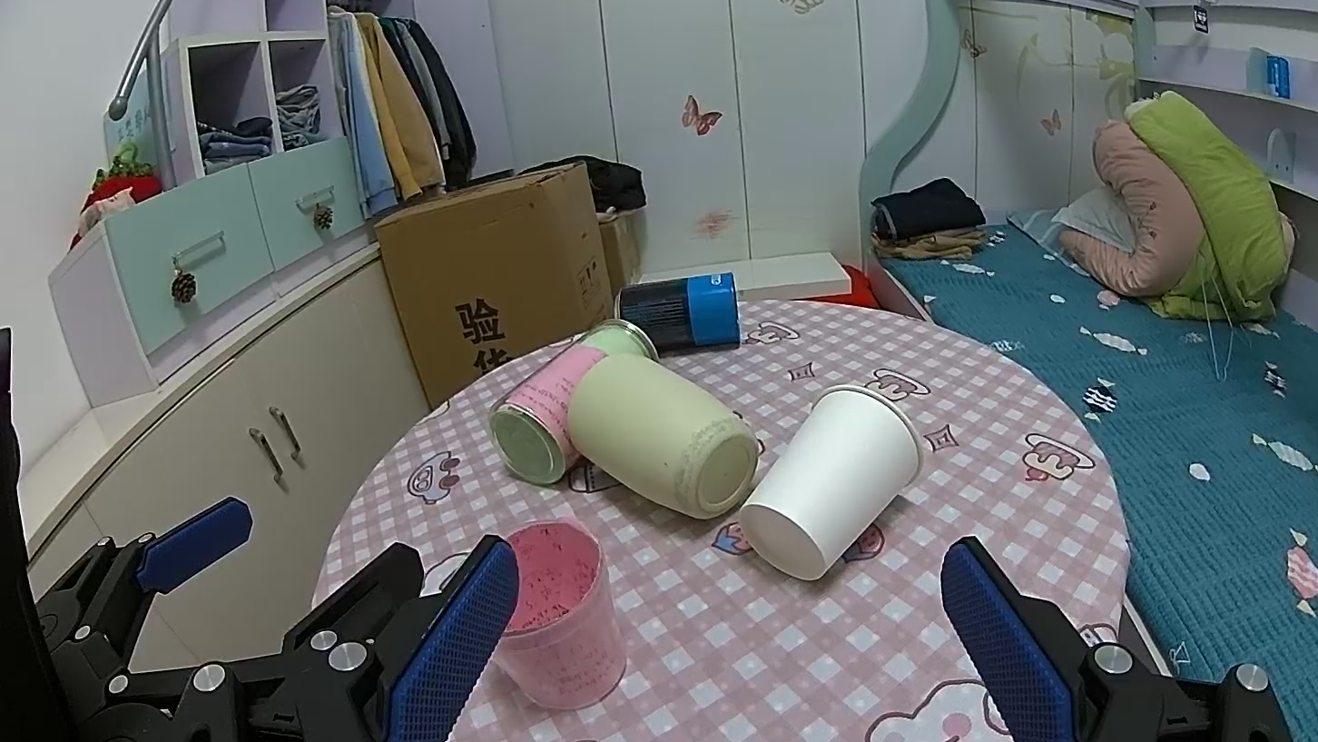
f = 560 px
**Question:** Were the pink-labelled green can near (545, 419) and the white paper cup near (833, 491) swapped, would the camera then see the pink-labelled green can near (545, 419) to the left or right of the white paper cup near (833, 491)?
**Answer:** Right

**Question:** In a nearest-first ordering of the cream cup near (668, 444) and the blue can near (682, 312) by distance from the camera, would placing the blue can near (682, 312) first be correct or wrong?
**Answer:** Wrong

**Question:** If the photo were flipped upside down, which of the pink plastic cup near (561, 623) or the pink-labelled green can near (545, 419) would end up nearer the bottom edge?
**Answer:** The pink-labelled green can

